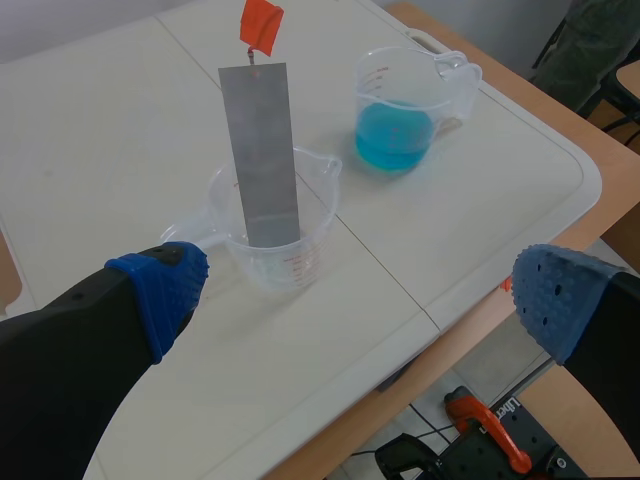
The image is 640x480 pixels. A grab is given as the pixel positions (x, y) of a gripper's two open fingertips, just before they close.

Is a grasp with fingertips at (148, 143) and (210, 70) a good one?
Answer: No

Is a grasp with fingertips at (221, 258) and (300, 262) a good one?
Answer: No

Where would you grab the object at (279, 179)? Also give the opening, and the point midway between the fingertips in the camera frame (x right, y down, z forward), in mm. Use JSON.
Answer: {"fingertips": [[213, 103], [300, 104]], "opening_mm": 59, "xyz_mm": [-45, -98, 268]}

